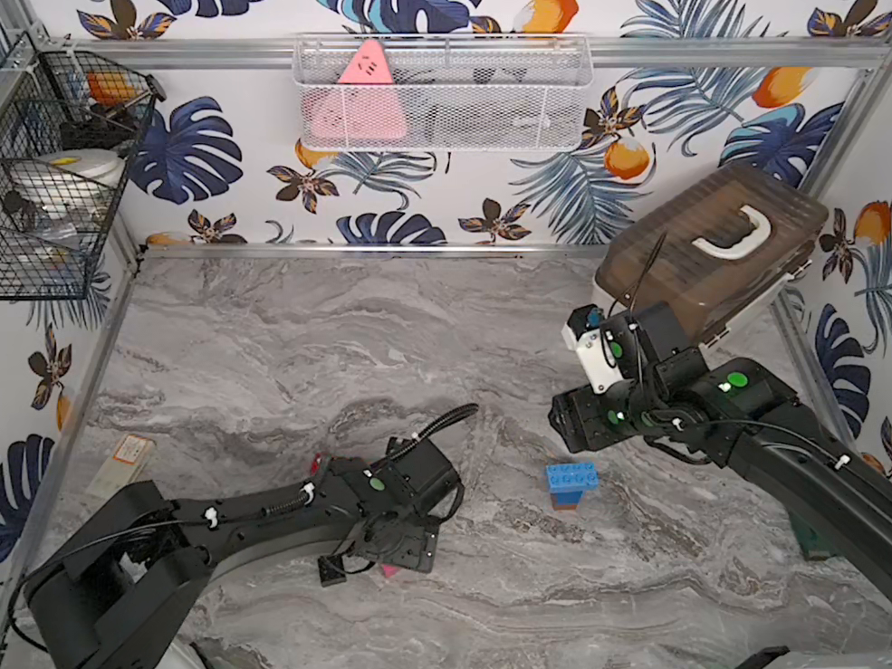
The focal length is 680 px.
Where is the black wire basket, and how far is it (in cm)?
(24, 202), 83.8 cm
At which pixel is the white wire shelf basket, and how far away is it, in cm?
(441, 90), 103.8 cm
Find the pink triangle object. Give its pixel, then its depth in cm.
(365, 100), 93.8 cm
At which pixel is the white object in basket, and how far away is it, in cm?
(71, 190), 82.5 cm
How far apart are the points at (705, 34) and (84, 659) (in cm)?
102.3
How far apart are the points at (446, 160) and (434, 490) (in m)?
0.62
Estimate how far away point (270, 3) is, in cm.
91.2
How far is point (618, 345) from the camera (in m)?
0.63
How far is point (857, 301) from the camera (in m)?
1.04
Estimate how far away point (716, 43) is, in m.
0.96
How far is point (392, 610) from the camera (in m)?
0.85
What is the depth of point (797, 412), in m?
0.53
